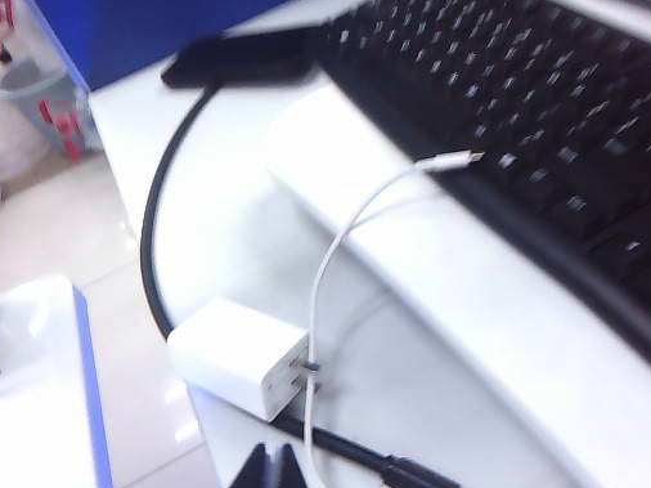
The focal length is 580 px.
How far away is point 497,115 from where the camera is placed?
316 millimetres

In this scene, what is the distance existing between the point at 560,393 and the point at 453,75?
0.199m

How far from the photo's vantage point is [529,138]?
11.68 inches

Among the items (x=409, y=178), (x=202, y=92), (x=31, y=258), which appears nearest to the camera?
(x=409, y=178)

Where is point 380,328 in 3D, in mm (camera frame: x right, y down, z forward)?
(30, 46, 321)

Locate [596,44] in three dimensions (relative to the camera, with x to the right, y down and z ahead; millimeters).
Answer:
(155, -114, 332)

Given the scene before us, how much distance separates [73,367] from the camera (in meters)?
0.388

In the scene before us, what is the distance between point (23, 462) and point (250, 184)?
22.6 centimetres

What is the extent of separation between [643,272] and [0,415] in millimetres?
374

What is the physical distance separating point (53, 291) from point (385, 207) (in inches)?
10.58

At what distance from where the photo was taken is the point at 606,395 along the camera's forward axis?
0.224 meters

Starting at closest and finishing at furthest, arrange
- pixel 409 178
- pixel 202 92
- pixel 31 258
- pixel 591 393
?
pixel 591 393, pixel 409 178, pixel 202 92, pixel 31 258

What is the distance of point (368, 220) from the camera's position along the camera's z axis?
31.7cm

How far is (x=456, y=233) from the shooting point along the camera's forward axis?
0.967 feet

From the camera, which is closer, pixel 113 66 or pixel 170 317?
pixel 170 317

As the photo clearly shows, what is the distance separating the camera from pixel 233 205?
0.422 metres

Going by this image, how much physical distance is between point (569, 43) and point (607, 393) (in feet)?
0.695

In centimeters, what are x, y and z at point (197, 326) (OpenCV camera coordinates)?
(-6.8, 4.3, 31.1)

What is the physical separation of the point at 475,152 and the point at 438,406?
0.129 m

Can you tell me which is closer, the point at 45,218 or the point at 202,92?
the point at 202,92

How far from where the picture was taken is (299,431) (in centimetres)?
29.2

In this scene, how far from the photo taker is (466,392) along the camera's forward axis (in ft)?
0.929

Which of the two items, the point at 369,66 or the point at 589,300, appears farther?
the point at 369,66
